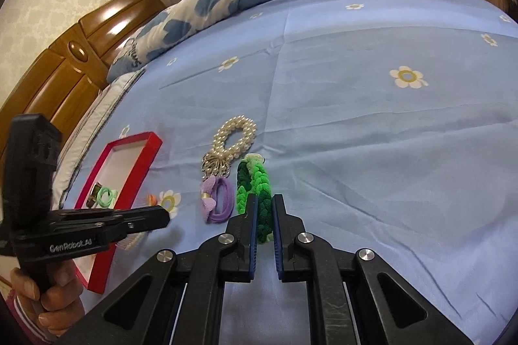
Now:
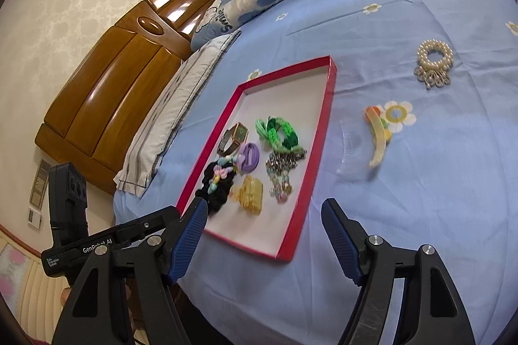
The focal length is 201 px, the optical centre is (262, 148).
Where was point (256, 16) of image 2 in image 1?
[162, 54]
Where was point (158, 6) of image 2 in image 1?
[90, 29]
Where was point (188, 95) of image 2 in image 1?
[89, 136]
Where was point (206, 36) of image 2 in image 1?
[119, 70]
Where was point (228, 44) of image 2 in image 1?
[131, 83]
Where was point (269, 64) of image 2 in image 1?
[136, 121]
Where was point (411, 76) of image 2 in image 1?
[198, 164]
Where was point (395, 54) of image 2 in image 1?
[203, 132]
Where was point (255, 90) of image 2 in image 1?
[119, 148]
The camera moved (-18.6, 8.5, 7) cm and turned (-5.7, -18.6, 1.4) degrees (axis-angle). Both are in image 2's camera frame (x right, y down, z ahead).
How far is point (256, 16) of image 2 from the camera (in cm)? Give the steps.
Match in image 1: (162, 54)
Lens distortion: too large to triangulate
Depth ≈ 77.3 cm
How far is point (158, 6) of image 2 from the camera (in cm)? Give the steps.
Match in image 1: (90, 29)
Lens distortion: too large to triangulate
Depth ≈ 89.3 cm
